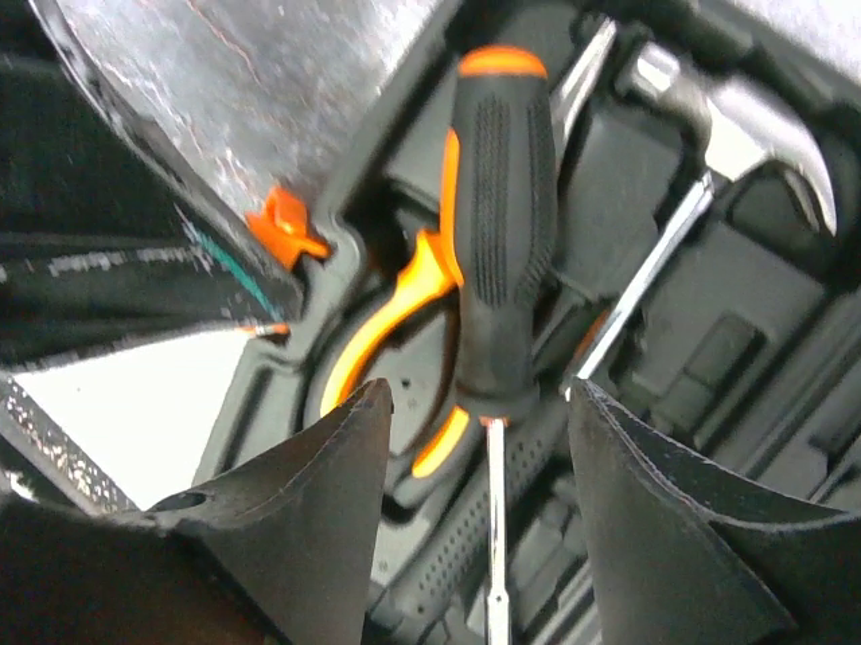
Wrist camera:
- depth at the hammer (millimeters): 161
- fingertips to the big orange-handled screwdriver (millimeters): 49
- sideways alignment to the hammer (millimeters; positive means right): 75
